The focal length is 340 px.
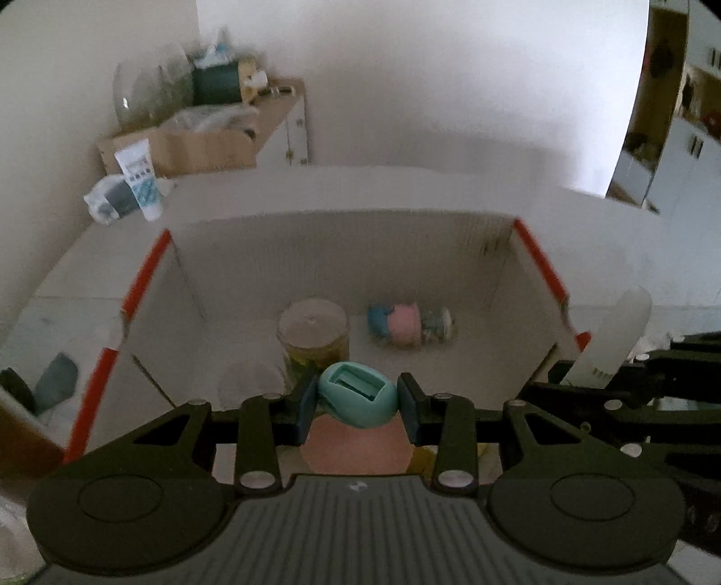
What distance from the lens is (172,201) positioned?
1.532ft

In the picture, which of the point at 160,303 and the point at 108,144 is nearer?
the point at 160,303

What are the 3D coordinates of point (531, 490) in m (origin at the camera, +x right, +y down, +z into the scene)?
(0.033, 0.036, 0.050)

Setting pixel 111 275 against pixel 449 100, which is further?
pixel 449 100

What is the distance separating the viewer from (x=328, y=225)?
24.0 centimetres

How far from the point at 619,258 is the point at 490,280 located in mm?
287

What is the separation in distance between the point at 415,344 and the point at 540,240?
0.846 feet

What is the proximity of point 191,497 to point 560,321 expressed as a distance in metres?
0.21

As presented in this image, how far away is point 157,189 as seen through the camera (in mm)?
417

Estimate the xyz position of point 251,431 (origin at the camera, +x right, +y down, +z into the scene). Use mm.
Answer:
(-28, 35, 83)

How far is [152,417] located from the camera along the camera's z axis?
18.8cm

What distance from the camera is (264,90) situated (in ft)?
2.79

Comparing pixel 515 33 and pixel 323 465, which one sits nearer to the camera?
pixel 323 465

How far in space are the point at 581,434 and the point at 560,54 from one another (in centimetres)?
129.7

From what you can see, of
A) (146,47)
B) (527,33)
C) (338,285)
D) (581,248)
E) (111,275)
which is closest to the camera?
(338,285)

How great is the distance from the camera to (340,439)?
0.663 ft

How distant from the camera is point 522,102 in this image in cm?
93.5

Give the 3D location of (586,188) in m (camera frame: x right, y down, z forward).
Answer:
(0.982, -0.476, 1.150)

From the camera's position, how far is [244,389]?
0.603ft

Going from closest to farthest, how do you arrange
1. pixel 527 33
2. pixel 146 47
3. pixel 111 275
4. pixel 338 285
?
pixel 338 285 → pixel 111 275 → pixel 146 47 → pixel 527 33

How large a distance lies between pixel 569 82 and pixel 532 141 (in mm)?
292

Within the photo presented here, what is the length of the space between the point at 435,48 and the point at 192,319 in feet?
3.50

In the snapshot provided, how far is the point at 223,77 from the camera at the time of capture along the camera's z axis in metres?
0.63
